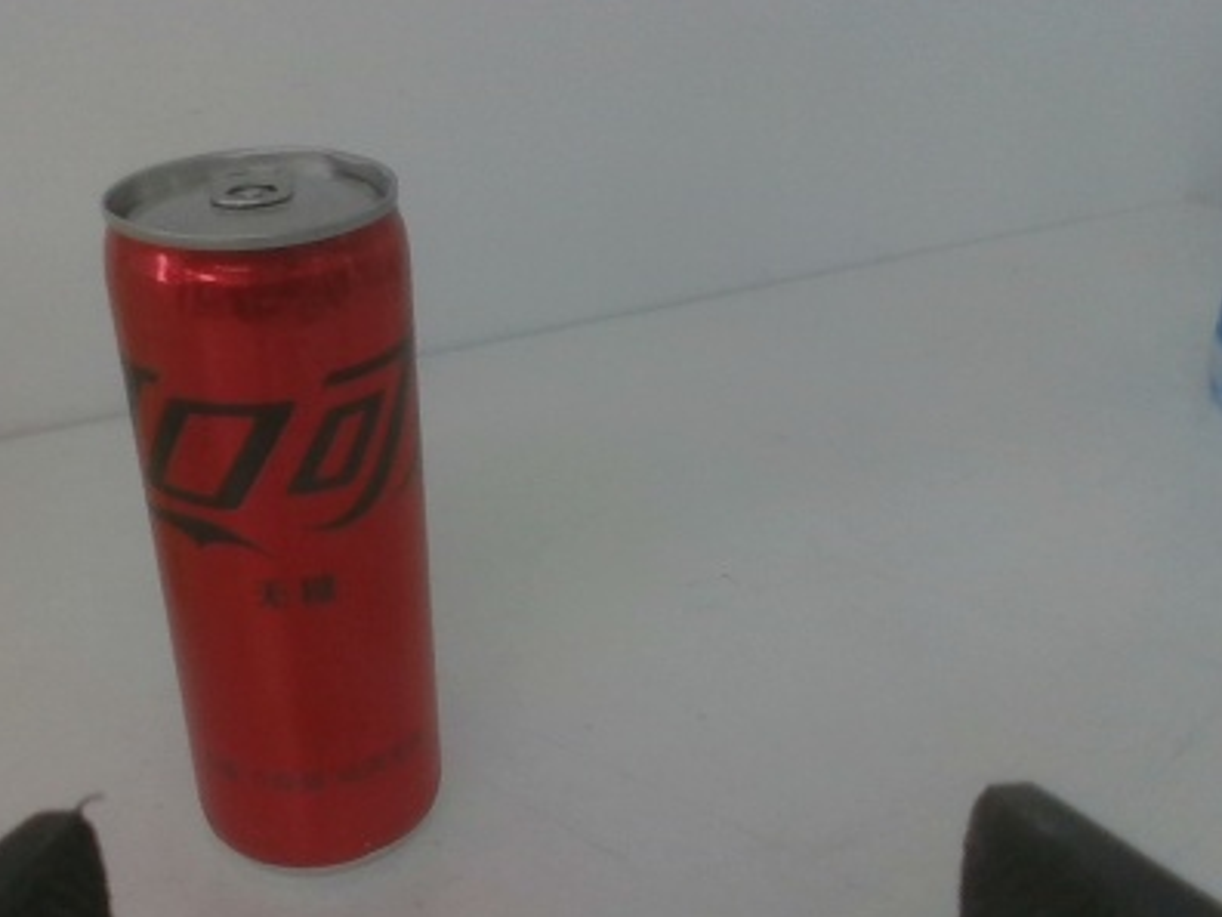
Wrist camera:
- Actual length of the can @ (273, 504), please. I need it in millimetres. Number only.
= 153
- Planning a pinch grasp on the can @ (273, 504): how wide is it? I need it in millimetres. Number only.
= 52
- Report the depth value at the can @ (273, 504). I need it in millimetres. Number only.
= 258
